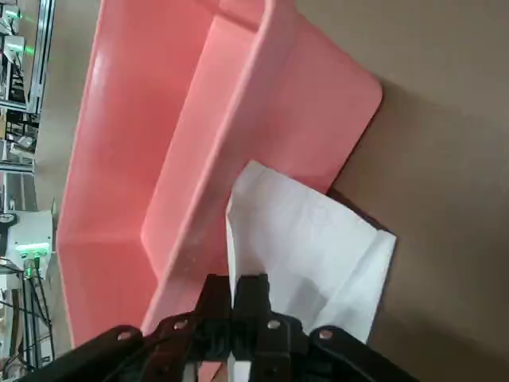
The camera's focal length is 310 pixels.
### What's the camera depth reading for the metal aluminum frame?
1848 mm

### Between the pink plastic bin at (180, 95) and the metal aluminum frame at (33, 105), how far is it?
2012 mm

